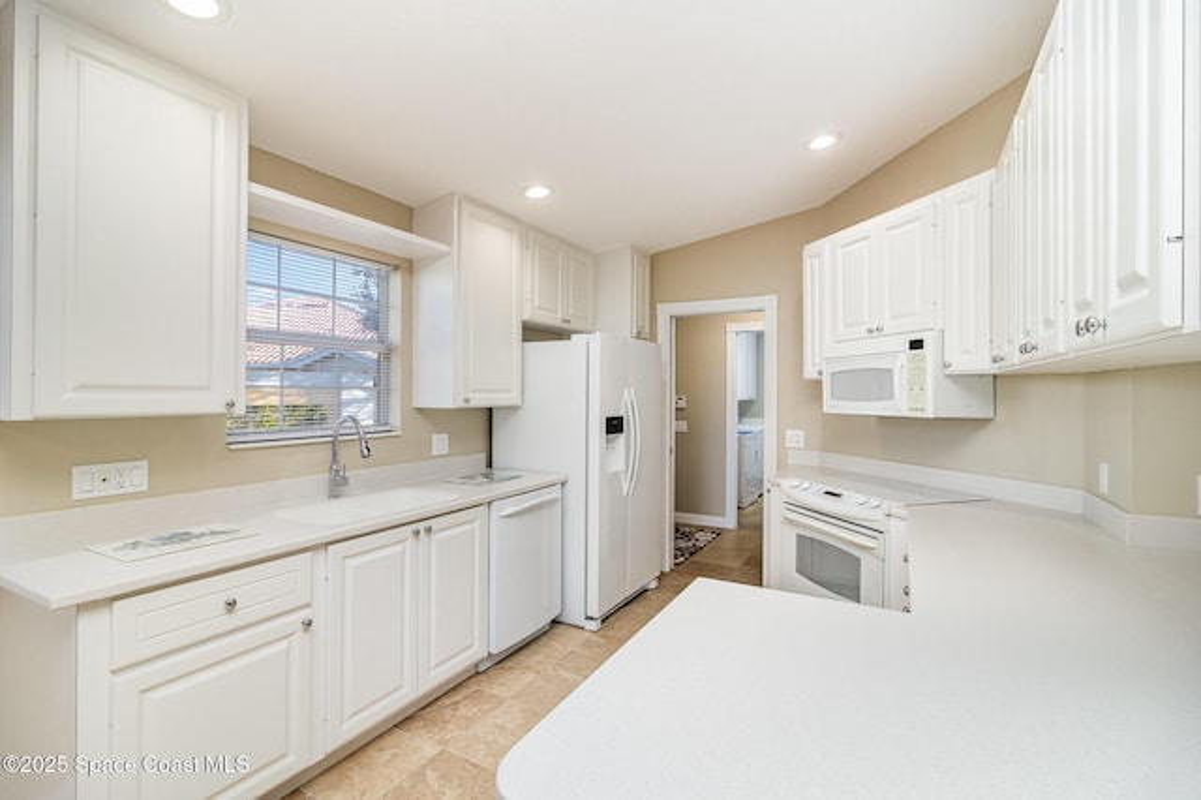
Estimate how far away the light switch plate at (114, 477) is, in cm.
175.1
